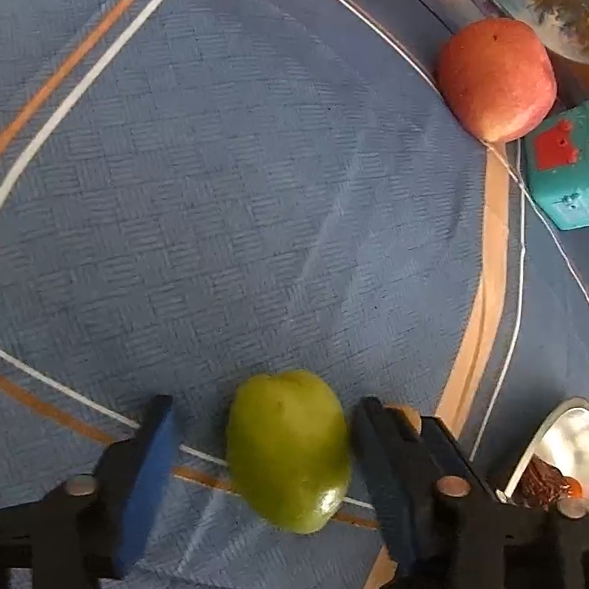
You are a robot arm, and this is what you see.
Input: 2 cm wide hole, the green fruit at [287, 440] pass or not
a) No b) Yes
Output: a) No
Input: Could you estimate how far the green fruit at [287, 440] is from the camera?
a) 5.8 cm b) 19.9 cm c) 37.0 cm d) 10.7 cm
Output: d) 10.7 cm
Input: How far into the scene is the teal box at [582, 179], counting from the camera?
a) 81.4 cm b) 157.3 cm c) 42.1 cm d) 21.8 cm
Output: d) 21.8 cm
